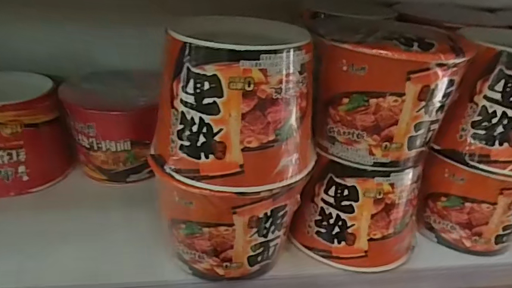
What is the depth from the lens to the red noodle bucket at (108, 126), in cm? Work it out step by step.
Edge pixels: (108, 70), (108, 183)
Actual span across the view ≈ 13.8 cm
Span in the image = 183 − 70 = 113 px
Focal length ≈ 410 px
Distance = focal length × actual span ÷ span in the image = 410 × 13.8 ÷ 113 = 50.1 cm
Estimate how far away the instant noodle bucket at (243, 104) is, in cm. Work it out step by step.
Edge pixels: (232, 16), (232, 192)
Actual span across the view ≈ 14.3 cm
Span in the image = 192 − 16 = 176 px
Distance = focal length × actual span ÷ span in the image = 410 × 14.3 ÷ 176 = 33.3 cm
